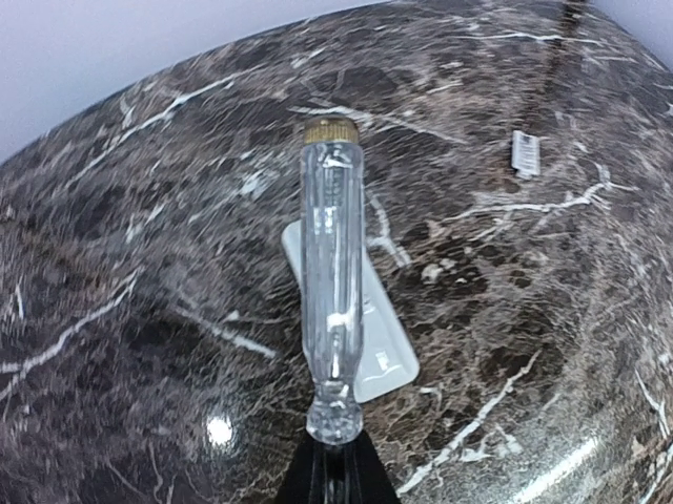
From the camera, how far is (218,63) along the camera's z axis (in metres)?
0.38

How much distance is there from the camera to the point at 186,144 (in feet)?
1.06

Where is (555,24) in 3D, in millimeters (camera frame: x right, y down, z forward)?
(350, -351, 399)

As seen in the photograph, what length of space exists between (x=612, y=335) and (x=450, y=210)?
16.9 centimetres

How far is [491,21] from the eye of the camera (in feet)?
1.30

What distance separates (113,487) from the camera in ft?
0.64

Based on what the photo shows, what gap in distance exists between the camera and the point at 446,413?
0.21 meters

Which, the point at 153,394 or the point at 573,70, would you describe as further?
the point at 573,70

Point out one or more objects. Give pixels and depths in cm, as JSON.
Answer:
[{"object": "remote", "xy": [386, 348], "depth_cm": 21.2}]

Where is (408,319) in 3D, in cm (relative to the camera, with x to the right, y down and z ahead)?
(5.5, 4.5, 23.8)

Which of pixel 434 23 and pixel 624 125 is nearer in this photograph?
pixel 624 125

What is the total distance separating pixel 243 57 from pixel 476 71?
27.1 cm

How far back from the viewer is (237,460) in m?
0.20

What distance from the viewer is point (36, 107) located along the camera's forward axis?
35.9 cm

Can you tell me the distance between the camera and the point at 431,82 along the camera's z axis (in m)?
0.34

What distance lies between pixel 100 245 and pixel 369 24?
40.0 centimetres

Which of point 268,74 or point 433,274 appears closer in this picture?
point 433,274

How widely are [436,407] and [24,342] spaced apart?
35.6 centimetres
